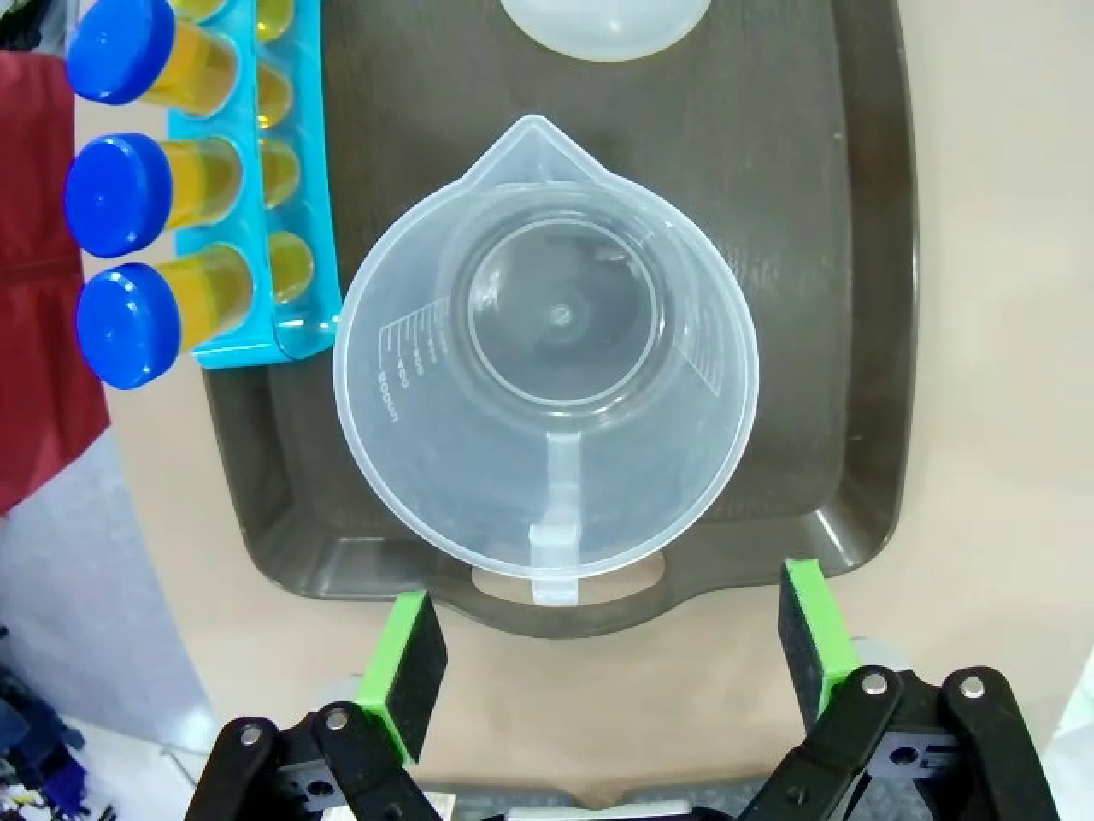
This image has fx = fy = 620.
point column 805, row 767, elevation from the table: 7.5 in.
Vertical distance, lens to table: 9.8 in.
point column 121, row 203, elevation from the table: 4.6 in.
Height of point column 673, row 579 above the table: 0.9 in.
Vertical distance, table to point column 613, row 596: 1.0 in.
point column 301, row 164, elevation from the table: 1.1 in.
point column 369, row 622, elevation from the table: 0.0 in.
